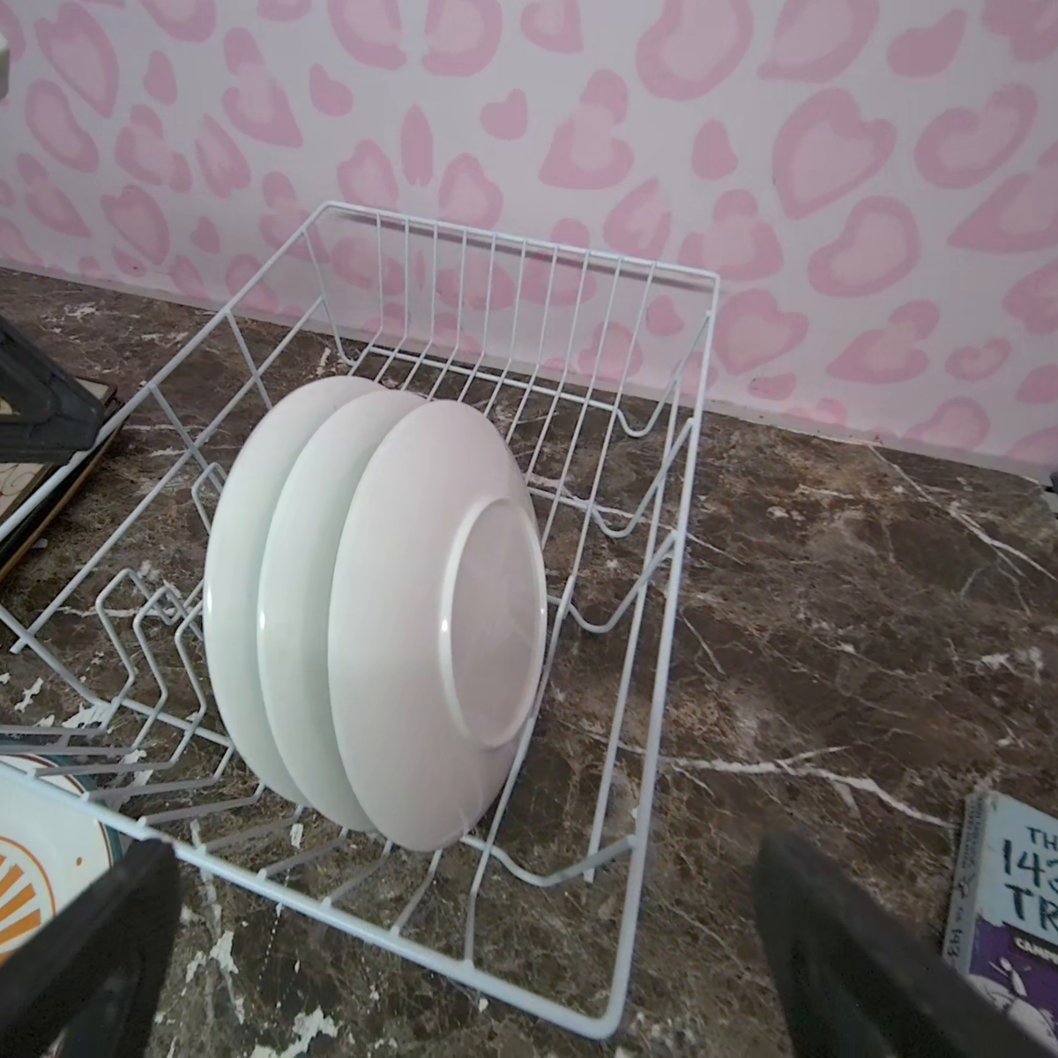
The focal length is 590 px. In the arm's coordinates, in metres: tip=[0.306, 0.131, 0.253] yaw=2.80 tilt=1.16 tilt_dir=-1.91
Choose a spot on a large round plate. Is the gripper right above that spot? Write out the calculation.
Large round plate: pixel (437, 600)
Spot straight below the gripper: (460, 992)
Gap right in the image: about -0.009 m
Gap up in the image: about 0.111 m
Image right, in the arm's axes = (cos(yaw), sin(yaw)) = (cos(2.80), sin(2.80)) = (-0.942, 0.335)
Image up, in the arm's axes = (-sin(yaw), cos(yaw)) = (-0.335, -0.942)
Move = gap right * image right + gap up * image up = -0.009 * (-0.942, 0.335) + 0.111 * (-0.335, -0.942) = (-0.029, -0.108) m
Target = tip + move = (0.306, 0.131) + (-0.029, -0.108) = (0.277, 0.023) m
Distance to move = sqrt((-0.029)^2 + (-0.108)^2) = 0.112 m
Lined up (within 0.02 m)? 0.112 >= 0.02, so no
